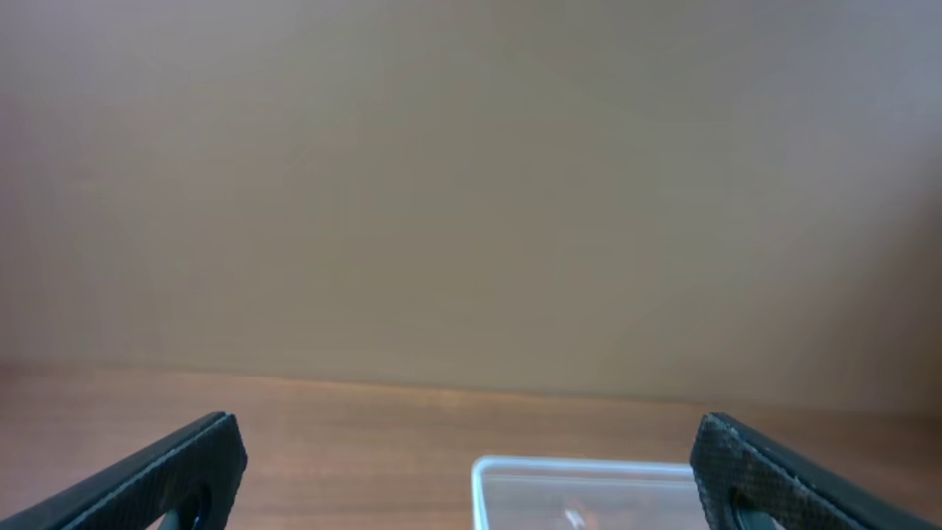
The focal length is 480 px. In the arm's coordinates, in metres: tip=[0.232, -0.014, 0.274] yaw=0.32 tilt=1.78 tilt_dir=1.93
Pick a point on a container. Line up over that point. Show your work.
Container: pixel (537, 493)
Where the gripper would land: below the image
Offset right in the image ≈ 0.088 m
Offset up in the image ≈ 0.256 m
Image right, in the arm's axes = (cos(yaw), sin(yaw)) = (cos(0.32), sin(0.32)) = (0.949, 0.315)
Image up, in the arm's axes = (-sin(yaw), cos(yaw)) = (-0.315, 0.949)
Move = offset right · image right + offset up · image up = 0.088 · (0.949, 0.315) + 0.256 · (-0.315, 0.949) = (0.003, 0.271) m
Target = tip + move = (0.232, -0.014) + (0.003, 0.271) = (0.235, 0.257) m
Length of the move = √(0.003² + 0.271²) = 0.271 m
Already lined up (within 0.02 m)? 0.271 ≥ 0.02, so no
